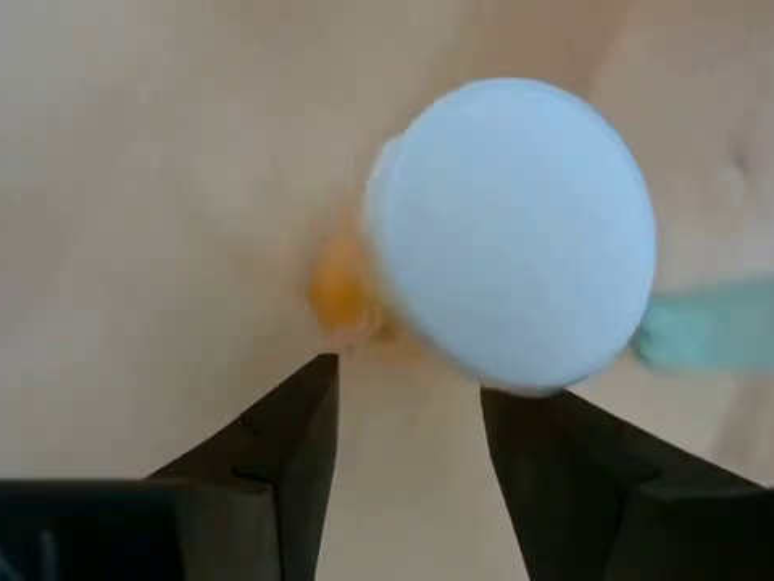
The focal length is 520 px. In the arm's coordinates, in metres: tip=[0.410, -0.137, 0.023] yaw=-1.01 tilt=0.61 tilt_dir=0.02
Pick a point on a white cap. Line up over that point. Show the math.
White cap: pixel (508, 220)
Going straight down, the gripper lands at: (409, 387)
Gap right in the picture ≈ -0.006 m (as if seen from straight overhead; perspective puts the point's pixel right of the landing spot)
Gap up in the picture ≈ 0.022 m
Picture right, in the arm's axes = (cos(yaw), sin(yaw)) = (cos(-1.01), sin(-1.01)) = (0.532, -0.847)
Picture up, in the arm's axes = (-sin(yaw), cos(yaw)) = (0.847, 0.532)
Move = gap right × picture right + gap up × picture up = -0.006 × (0.532, -0.847) + 0.022 × (0.847, 0.532) = (0.015, 0.017) m
Target = tip + move = (0.410, -0.137) + (0.015, 0.017) = (0.425, -0.120) m
Length of the move = √(0.015² + 0.017²) = 0.023 m
Lined up to begin with (within 0.02 m)? 0.023 ≥ 0.02, so no
